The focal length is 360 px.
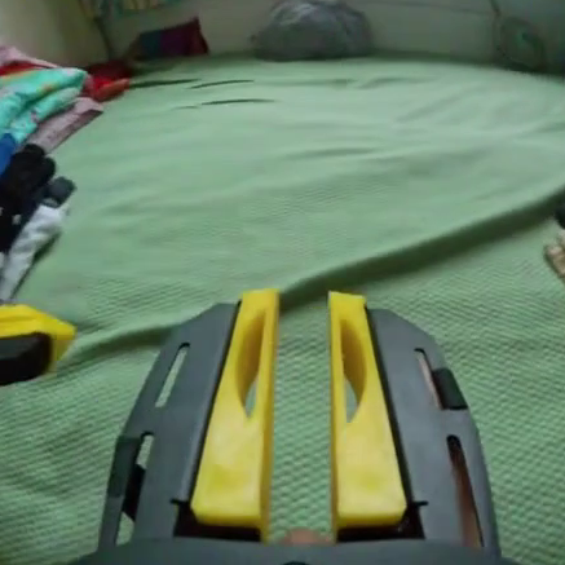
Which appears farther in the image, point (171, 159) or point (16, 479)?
point (171, 159)

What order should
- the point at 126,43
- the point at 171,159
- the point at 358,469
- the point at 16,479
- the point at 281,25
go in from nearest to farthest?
the point at 358,469 → the point at 16,479 → the point at 171,159 → the point at 281,25 → the point at 126,43

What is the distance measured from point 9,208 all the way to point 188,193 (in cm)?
23.3

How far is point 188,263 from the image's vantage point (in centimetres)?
38.7

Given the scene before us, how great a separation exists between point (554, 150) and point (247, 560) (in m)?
0.75

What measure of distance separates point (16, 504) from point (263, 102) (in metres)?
0.85

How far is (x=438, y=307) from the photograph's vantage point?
31.1 cm

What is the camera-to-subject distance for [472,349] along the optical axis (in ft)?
0.91

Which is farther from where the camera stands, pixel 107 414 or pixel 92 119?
pixel 92 119

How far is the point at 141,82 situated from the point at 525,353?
133.8cm

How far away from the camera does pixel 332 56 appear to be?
1.17 m

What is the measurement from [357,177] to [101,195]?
0.38m

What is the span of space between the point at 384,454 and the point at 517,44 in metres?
1.59

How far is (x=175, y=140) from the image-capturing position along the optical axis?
658 mm

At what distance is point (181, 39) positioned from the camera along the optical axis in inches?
53.32

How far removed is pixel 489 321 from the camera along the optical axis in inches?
11.47

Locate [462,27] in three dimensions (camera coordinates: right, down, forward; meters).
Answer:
(0.687, -1.027, 1.135)

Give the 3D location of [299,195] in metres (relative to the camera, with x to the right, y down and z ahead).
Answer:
(0.021, -0.112, 0.462)

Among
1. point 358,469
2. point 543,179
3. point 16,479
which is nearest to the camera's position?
point 358,469

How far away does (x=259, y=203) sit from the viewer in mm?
456

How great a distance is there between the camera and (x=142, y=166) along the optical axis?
582mm

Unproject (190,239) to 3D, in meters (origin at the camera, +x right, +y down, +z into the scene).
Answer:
(-0.107, -0.050, 0.414)
